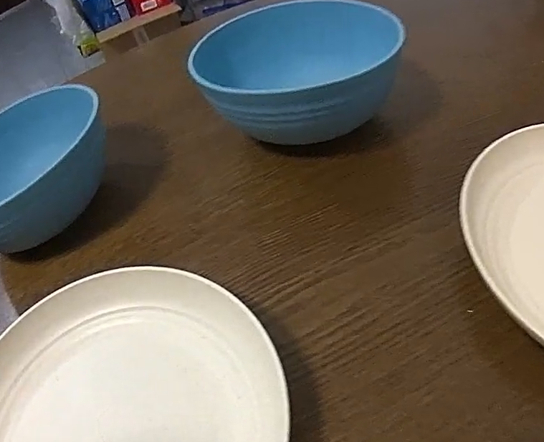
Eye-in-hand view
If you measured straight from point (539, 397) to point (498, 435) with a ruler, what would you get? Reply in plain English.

Best guess: 30 mm.

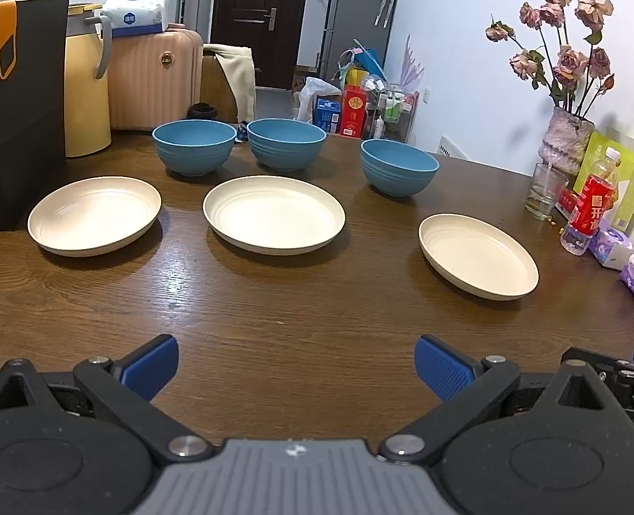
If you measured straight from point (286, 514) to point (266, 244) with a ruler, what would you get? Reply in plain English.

Best guess: 434 mm.

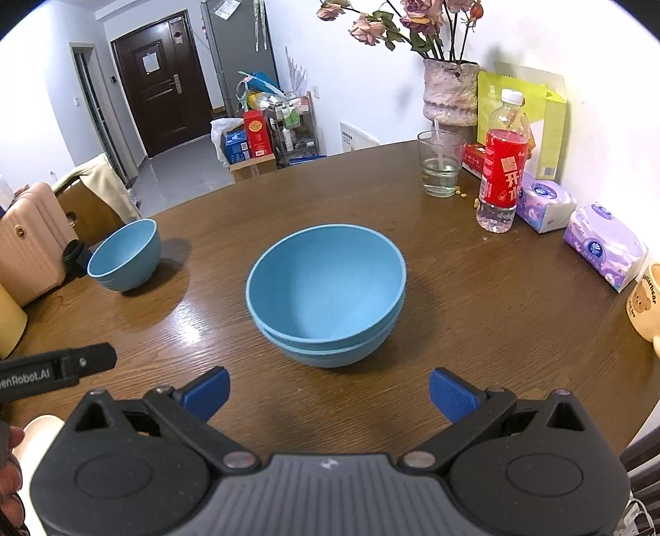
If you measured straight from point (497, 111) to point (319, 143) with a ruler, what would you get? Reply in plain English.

Best guess: 1835 mm.

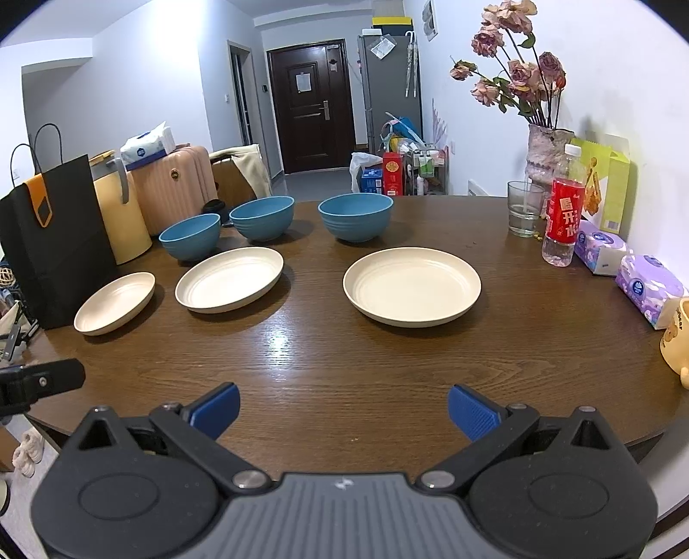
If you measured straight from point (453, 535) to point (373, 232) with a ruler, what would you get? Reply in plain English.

Best guess: 572 mm.

